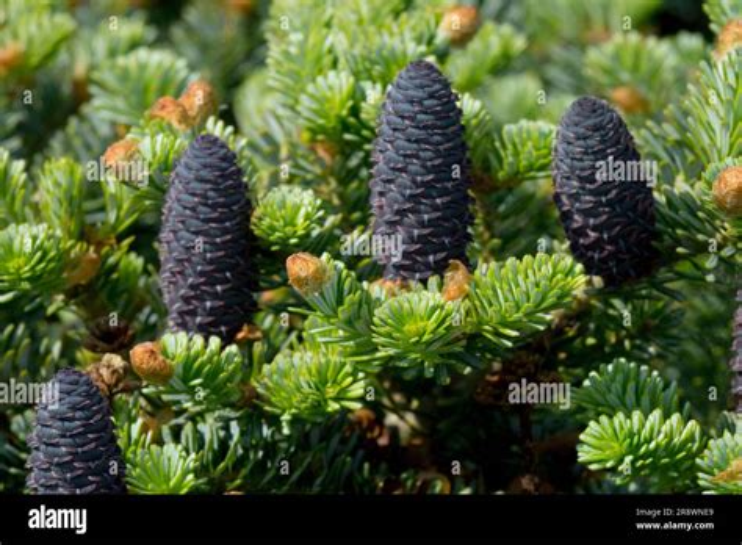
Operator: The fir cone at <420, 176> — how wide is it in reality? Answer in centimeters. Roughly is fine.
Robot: 3 cm
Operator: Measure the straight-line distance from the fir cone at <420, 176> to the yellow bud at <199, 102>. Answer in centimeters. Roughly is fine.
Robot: 11 cm
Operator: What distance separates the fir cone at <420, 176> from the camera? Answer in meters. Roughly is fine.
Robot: 0.65 m
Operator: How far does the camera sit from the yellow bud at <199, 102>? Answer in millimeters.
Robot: 718 mm
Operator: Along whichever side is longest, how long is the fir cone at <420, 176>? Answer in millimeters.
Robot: 73 mm
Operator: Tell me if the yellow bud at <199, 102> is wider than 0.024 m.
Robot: no
